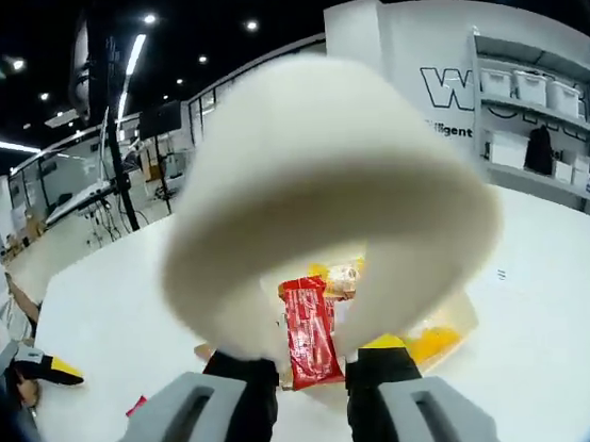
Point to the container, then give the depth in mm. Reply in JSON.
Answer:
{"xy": [448, 328], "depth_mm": 143}

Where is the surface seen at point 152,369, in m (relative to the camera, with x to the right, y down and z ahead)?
(-0.149, 0.151, 0.159)

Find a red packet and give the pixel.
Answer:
[309,330]

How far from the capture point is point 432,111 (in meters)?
1.828

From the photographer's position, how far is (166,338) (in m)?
0.200

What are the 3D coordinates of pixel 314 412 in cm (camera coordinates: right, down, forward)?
(1.3, 14.7, 12.6)

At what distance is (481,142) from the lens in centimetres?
140.7

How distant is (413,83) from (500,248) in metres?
2.359

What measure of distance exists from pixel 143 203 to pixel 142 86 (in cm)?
260.3

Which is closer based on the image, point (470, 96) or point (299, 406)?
point (299, 406)

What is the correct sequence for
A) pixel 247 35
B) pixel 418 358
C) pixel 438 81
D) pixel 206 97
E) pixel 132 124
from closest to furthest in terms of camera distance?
pixel 418 358 < pixel 438 81 < pixel 247 35 < pixel 132 124 < pixel 206 97

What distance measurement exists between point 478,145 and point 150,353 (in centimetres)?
206.9

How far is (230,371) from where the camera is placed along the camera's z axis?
0.211ft

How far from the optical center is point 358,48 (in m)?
1.833

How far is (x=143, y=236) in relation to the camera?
46.4 centimetres

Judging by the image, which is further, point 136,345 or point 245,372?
point 136,345

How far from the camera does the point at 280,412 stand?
0.419 feet

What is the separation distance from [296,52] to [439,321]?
4.044 meters

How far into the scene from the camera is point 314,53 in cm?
279.0
